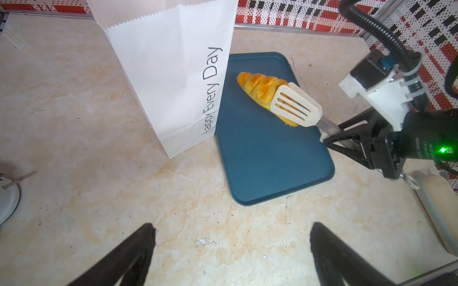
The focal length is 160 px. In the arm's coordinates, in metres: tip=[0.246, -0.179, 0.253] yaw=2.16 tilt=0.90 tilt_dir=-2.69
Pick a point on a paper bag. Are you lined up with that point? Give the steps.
Paper bag: pixel (168, 69)
Going straight down, the gripper lands at: (209, 223)
Offset right in the picture: about -0.057 m
Offset up in the picture: about 0.131 m
Picture right, in the arm's axes = (cos(yaw), sin(yaw)) = (cos(2.16), sin(2.16)) = (-0.556, 0.831)
Picture up, in the arm's axes = (-sin(yaw), cos(yaw)) = (-0.831, -0.556)
Move = offset right * picture right + offset up * picture up = -0.057 * (-0.556, 0.831) + 0.131 * (-0.831, -0.556) = (-0.077, -0.120) m
Target = tip + move = (0.246, -0.179) + (-0.077, -0.120) = (0.169, -0.299) m
Distance to move = sqrt((-0.077)^2 + (-0.120)^2) = 0.143 m
Lined up (within 0.02 m)? 0.143 >= 0.02, so no
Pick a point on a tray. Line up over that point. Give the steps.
Tray: pixel (268, 161)
Going straight down, the gripper lands at: (209, 223)
Offset right in the picture: about 0.129 m
Offset up in the picture: about 0.122 m
Picture right, in the arm's axes = (cos(yaw), sin(yaw)) = (cos(2.16), sin(2.16)) = (-0.556, 0.831)
Picture up, in the arm's axes = (-sin(yaw), cos(yaw)) = (-0.831, -0.556)
Move = offset right * picture right + offset up * picture up = 0.129 * (-0.556, 0.831) + 0.122 * (-0.831, -0.556) = (-0.173, 0.039) m
Target = tip + move = (0.246, -0.179) + (-0.173, 0.039) = (0.073, -0.140) m
Distance to move = sqrt((-0.173)^2 + 0.039^2) = 0.177 m
Lined up already (within 0.02 m)? 0.177 >= 0.02, so no
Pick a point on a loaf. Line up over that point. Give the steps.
Loaf: pixel (257, 84)
Going straight down, the gripper lands at: (209, 223)
Offset right in the picture: about 0.080 m
Offset up in the picture: about 0.242 m
Picture right, in the arm's axes = (cos(yaw), sin(yaw)) = (cos(2.16), sin(2.16)) = (-0.556, 0.831)
Picture up, in the arm's axes = (-sin(yaw), cos(yaw)) = (-0.831, -0.556)
Move = offset right * picture right + offset up * picture up = 0.080 * (-0.556, 0.831) + 0.242 * (-0.831, -0.556) = (-0.246, -0.068) m
Target = tip + move = (0.246, -0.179) + (-0.246, -0.068) = (0.000, -0.247) m
Distance to move = sqrt((-0.246)^2 + (-0.068)^2) = 0.255 m
Lined up already (within 0.02 m)? 0.255 >= 0.02, so no
